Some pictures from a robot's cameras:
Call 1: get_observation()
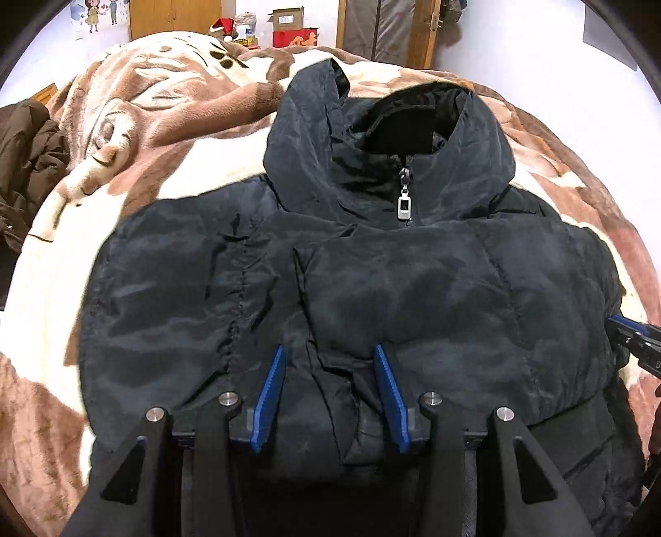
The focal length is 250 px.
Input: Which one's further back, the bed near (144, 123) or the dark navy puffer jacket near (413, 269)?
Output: It would be the bed.
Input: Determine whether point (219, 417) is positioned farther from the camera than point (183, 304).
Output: No
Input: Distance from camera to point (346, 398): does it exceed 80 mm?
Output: Yes
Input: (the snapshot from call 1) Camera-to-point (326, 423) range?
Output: Maybe 95 mm.
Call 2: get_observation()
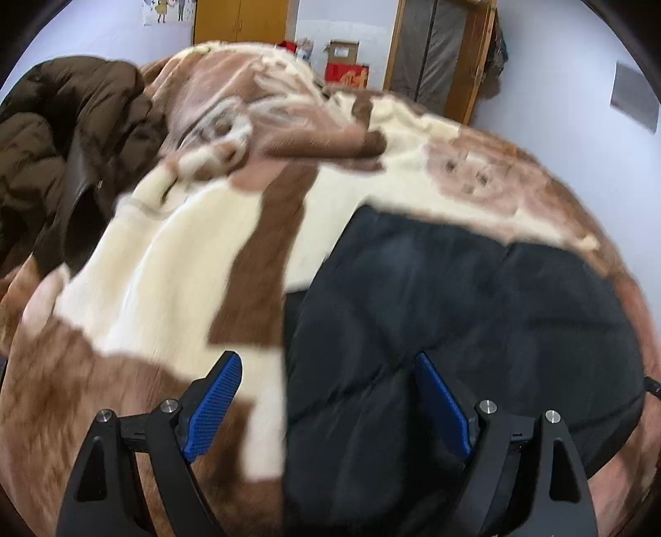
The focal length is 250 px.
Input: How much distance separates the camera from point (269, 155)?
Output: Somewhere near 429 mm.
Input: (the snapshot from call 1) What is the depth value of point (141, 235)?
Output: 133 mm or so.
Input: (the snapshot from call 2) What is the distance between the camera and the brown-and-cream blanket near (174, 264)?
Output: 231 mm from the camera.
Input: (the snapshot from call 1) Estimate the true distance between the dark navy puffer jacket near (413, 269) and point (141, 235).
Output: Roughly 169 mm in a straight line.
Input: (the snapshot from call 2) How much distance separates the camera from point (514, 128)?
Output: 1377 mm, roughly.
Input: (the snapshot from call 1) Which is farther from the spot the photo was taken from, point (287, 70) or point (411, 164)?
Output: Probably point (287, 70).
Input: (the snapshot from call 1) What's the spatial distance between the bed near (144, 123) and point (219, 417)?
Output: 493 mm
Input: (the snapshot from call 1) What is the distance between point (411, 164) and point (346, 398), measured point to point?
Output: Roughly 181 mm in a straight line.
